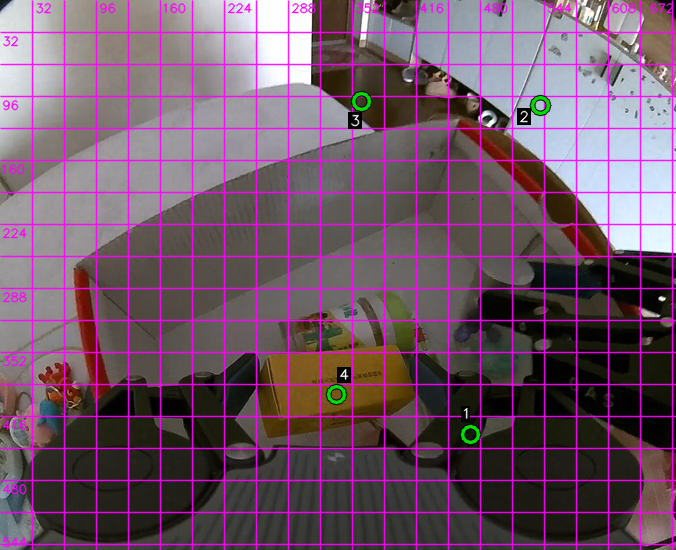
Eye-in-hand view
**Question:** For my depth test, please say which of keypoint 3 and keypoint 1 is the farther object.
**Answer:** keypoint 3

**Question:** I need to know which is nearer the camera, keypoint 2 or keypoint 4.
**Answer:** keypoint 4

